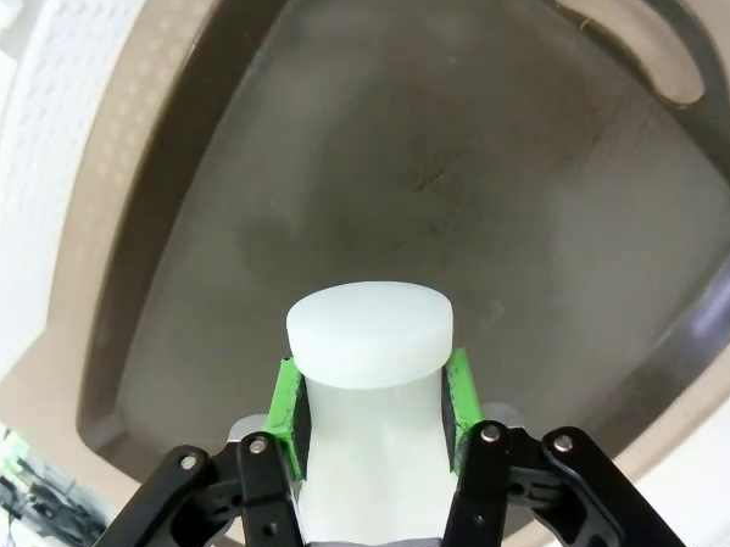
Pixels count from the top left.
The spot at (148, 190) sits 0.178 metres from the camera.
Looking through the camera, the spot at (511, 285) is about 0.203 metres away.
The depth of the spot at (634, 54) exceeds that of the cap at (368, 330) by 0.026 metres.
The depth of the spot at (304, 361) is 0.130 metres.
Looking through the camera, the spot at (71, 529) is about 0.624 metres away.
